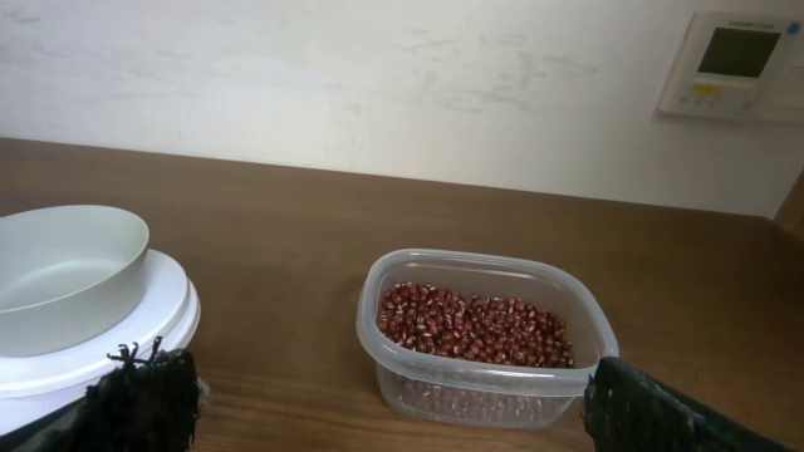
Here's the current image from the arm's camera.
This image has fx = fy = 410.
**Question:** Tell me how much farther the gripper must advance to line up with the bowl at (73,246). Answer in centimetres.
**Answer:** 20

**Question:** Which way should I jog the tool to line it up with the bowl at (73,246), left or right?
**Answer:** left

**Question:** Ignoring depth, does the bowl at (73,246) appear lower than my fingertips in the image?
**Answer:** no

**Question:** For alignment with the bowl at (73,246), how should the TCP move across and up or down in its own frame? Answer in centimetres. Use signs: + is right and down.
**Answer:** -25, 7

